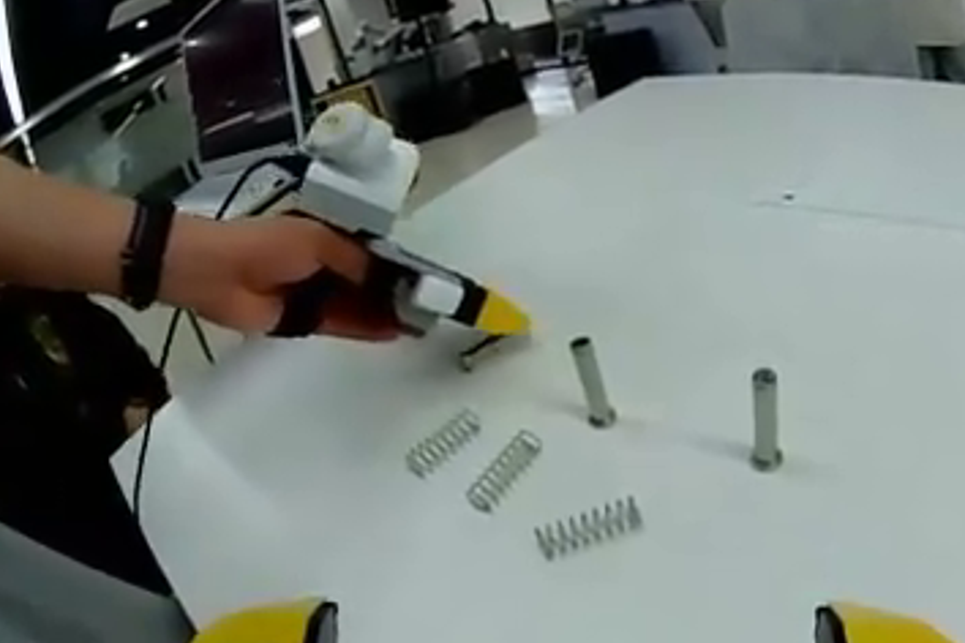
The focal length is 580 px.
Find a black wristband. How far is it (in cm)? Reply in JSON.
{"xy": [145, 249], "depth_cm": 25.7}
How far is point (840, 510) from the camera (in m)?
0.250
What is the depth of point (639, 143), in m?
0.776
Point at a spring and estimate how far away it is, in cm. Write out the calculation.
Pixel: (611, 521)
Edges: (541, 544), (639, 511)
Span in the image = sqrt((639 - 541)**2 + (544 - 511)**2) = 103 px
Physical span ~ 5.2 cm
Distance = focal length * physical span / span in the image = 580 * 5.2 / 103 = 29.3 cm
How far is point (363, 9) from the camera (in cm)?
489.3
